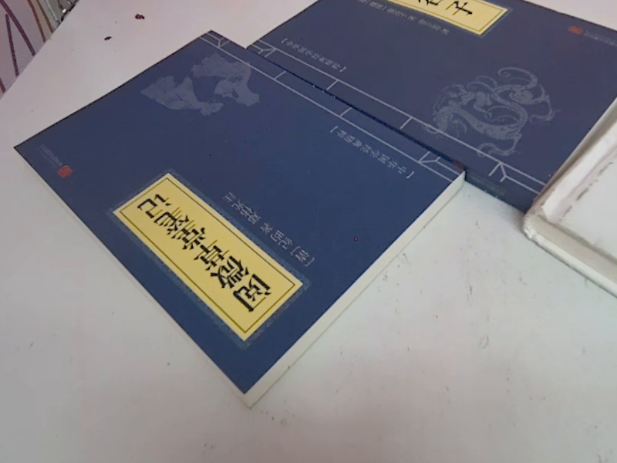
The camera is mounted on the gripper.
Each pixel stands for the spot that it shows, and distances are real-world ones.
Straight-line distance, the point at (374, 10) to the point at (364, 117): 10 centimeters.
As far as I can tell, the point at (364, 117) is 26 centimeters from the camera.
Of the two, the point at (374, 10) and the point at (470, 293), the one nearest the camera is the point at (470, 293).
